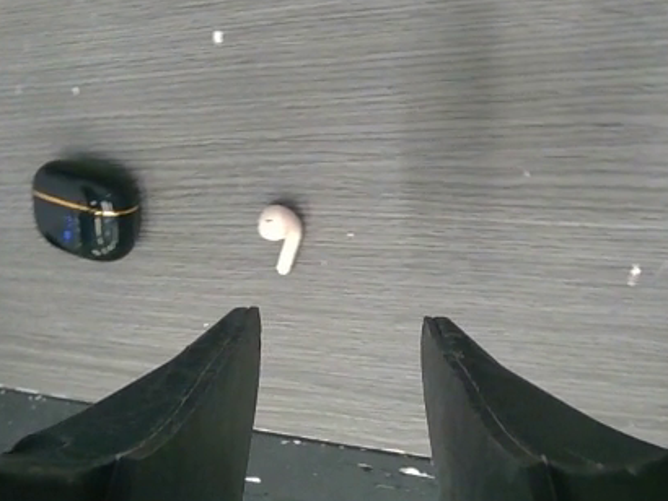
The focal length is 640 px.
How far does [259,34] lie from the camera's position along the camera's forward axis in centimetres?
25.0

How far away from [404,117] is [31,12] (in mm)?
177

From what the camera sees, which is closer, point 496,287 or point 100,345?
point 496,287

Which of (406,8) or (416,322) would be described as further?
(416,322)

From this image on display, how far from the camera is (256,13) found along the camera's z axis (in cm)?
24.8

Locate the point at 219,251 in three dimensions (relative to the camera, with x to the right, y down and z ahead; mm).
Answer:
(-52, 0, 293)

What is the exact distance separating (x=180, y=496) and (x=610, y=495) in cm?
5.6

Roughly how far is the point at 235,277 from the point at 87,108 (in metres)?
0.103

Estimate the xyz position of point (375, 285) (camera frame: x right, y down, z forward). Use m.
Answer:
(0.018, 0.015, 0.270)

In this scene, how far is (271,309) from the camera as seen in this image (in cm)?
29.4

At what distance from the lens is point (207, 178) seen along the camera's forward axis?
0.282m

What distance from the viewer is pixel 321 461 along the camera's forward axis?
0.314 m

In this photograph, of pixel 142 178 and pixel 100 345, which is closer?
pixel 142 178

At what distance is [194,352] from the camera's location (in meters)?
0.114

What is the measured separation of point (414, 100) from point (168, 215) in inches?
5.05

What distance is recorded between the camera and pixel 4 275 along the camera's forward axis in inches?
13.87

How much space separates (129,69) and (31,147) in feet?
0.245

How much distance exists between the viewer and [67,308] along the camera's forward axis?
13.49 inches

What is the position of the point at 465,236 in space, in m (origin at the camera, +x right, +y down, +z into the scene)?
(0.051, -0.005, 0.248)

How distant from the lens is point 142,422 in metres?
0.083

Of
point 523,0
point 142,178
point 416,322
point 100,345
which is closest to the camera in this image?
point 523,0

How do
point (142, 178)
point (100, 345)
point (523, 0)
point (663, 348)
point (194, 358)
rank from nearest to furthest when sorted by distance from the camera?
point (194, 358)
point (523, 0)
point (663, 348)
point (142, 178)
point (100, 345)

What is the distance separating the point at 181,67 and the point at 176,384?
20.0 centimetres
